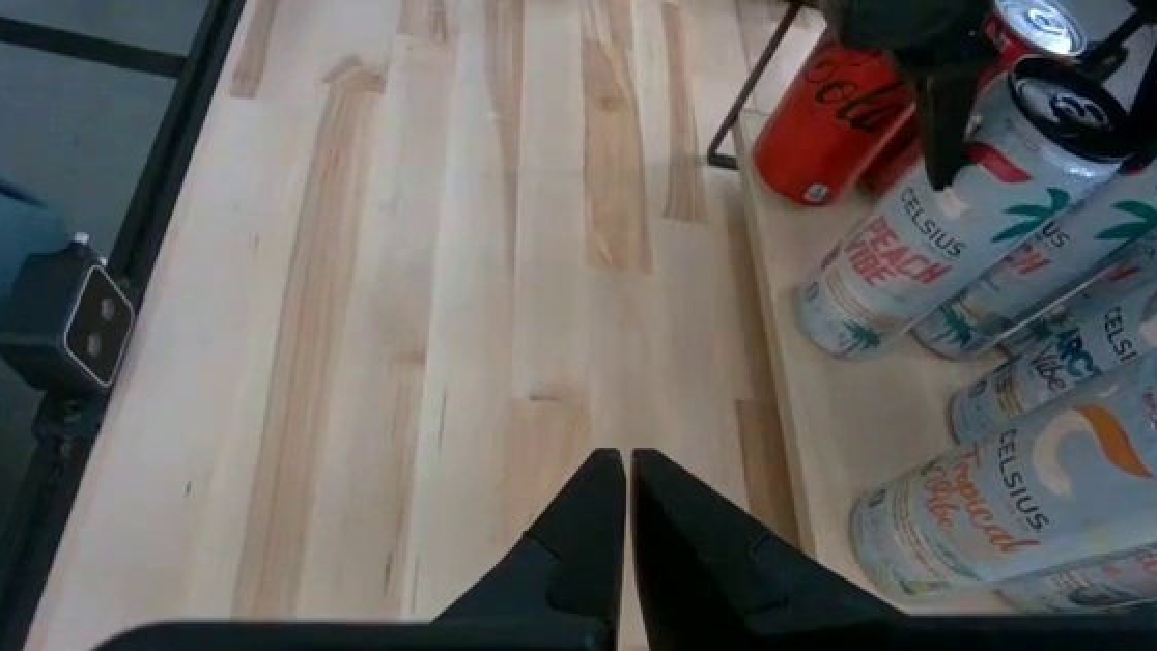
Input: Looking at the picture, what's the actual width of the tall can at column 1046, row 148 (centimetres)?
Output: The tall can at column 1046, row 148 is approximately 5.5 cm in width.
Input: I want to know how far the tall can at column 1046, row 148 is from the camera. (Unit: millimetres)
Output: The camera sees the tall can at column 1046, row 148 at a depth of 244 mm.
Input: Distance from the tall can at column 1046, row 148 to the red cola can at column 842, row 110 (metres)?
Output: The real-world distance between the red cola can at column 842, row 110 and the tall can at column 1046, row 148 is approximately 0.126 m.
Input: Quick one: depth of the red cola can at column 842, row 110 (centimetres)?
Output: Measured from the camera, the red cola can at column 842, row 110 is 35.3 cm away.
